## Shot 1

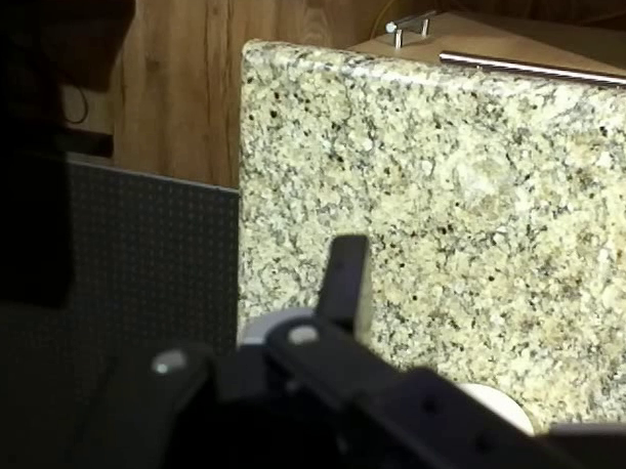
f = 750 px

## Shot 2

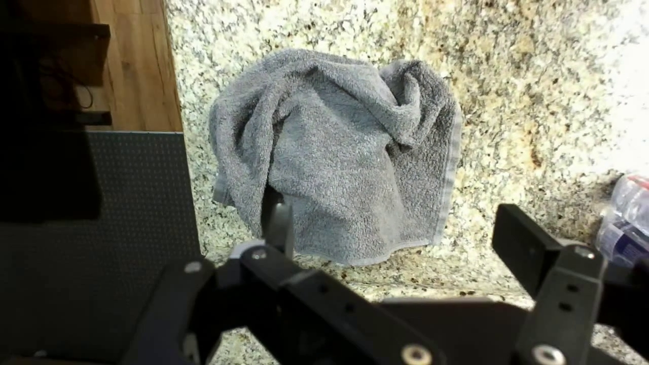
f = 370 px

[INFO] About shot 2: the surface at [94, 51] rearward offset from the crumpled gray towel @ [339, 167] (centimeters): 96.7
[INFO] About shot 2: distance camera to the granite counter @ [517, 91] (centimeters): 48.9
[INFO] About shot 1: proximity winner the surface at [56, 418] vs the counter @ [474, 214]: counter @ [474, 214]
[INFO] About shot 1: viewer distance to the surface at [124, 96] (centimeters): 175.2
